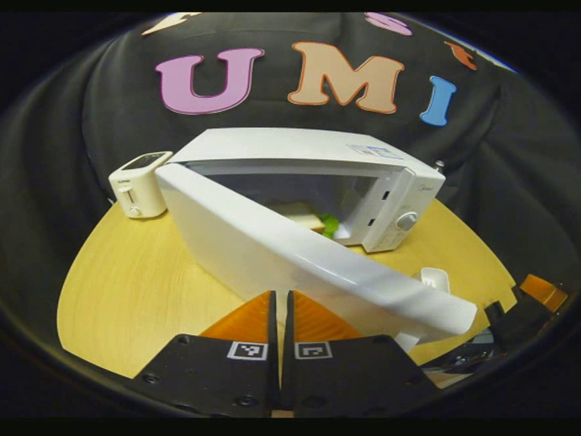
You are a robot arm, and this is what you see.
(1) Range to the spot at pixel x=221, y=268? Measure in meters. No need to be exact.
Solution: 0.26
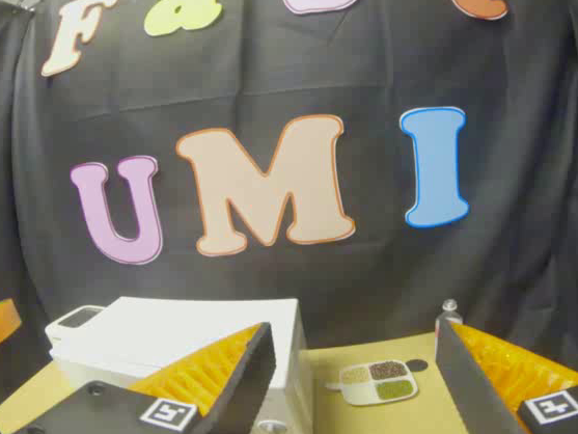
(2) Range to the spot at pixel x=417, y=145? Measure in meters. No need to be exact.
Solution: 0.67
